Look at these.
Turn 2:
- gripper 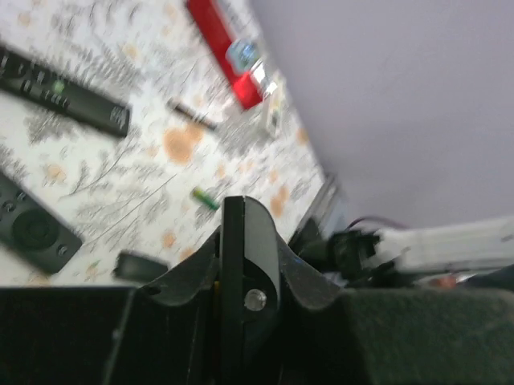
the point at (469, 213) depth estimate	71.2 centimetres
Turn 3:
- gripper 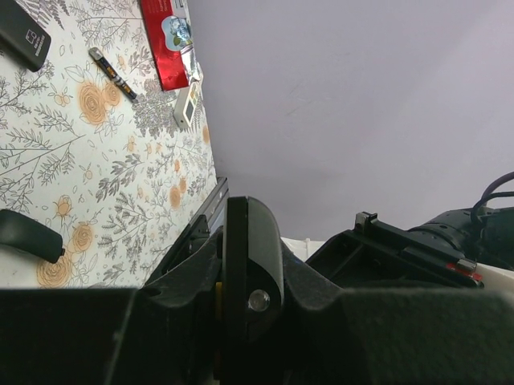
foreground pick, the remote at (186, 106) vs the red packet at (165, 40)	the red packet
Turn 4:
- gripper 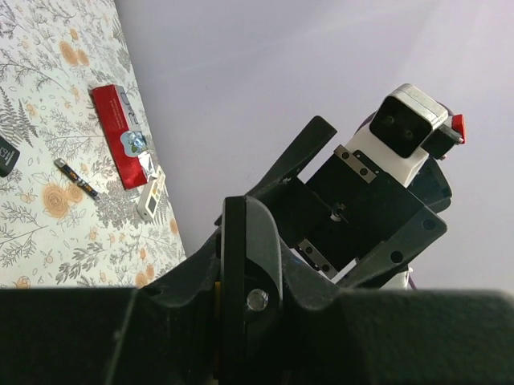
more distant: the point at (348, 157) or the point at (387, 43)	the point at (387, 43)
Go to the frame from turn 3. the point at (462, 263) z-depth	20.0 centimetres
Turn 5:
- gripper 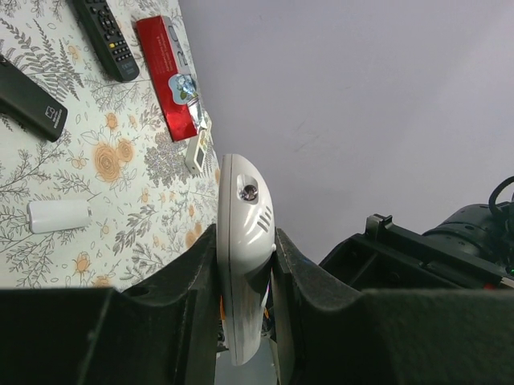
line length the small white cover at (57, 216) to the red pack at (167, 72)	29.4 centimetres
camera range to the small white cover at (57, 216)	27.9 centimetres
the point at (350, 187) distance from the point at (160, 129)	45.9 centimetres
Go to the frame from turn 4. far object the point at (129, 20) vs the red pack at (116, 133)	the point at (129, 20)
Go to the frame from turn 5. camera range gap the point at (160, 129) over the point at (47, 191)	21.2 centimetres
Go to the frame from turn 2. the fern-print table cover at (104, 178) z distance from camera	30.1 centimetres
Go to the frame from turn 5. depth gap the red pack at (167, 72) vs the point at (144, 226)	6.9 centimetres
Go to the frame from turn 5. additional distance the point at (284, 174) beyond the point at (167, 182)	27.0 centimetres
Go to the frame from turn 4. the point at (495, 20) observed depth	68.7 centimetres
